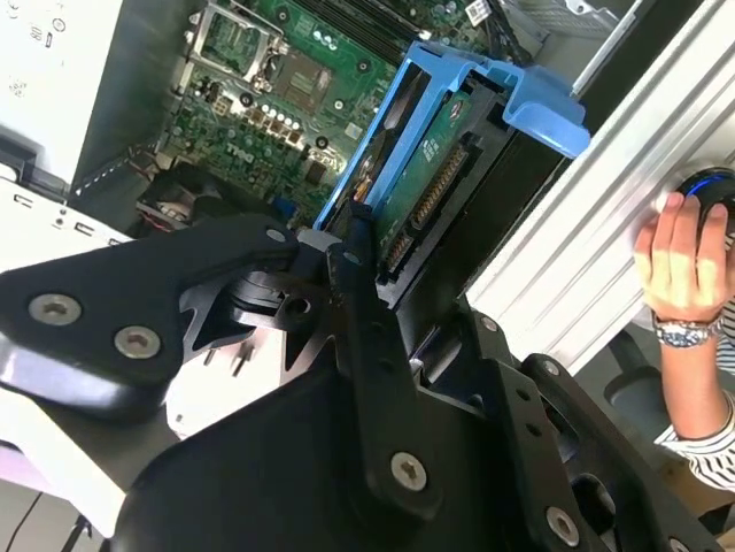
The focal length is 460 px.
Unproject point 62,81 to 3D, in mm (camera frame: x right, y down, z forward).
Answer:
(-173, -110, 257)

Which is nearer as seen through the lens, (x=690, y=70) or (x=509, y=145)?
(x=509, y=145)

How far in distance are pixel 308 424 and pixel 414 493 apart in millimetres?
20

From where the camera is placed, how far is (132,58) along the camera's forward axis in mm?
283

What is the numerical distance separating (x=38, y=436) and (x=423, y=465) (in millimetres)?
54

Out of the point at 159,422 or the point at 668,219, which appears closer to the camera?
the point at 159,422

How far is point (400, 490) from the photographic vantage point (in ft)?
0.199

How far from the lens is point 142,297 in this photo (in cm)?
7.5

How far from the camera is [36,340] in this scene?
60 mm

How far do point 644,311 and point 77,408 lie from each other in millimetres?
611

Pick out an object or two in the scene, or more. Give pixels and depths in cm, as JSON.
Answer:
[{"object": "disk", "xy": [425, 173], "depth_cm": 12.7}, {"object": "motherboard", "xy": [265, 93], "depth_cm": 39.2}]

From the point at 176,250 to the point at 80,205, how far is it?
0.260 metres

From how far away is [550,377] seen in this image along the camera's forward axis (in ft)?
0.371

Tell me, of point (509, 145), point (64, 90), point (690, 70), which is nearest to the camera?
point (509, 145)

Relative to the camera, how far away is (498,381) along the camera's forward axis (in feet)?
0.310

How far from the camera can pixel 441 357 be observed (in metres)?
0.130

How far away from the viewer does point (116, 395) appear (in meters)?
0.062

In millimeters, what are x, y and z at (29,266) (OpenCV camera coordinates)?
(-52, -1, 70)
